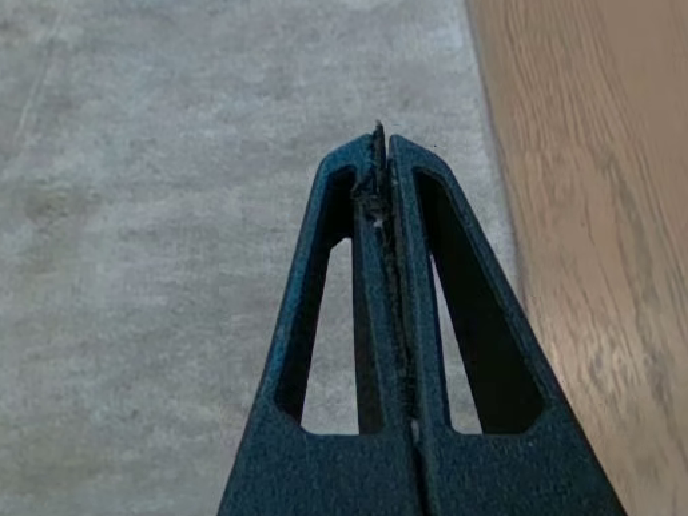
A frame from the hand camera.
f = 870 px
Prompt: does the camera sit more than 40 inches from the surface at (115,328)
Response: no

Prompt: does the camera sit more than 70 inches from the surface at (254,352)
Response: no

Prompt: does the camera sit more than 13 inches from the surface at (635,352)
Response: yes

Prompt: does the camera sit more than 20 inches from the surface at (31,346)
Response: yes

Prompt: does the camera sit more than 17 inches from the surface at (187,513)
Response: yes

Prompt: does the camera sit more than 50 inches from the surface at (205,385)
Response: no

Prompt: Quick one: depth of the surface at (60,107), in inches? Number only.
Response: 35.1

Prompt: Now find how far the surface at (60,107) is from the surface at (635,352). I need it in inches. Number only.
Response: 24.4

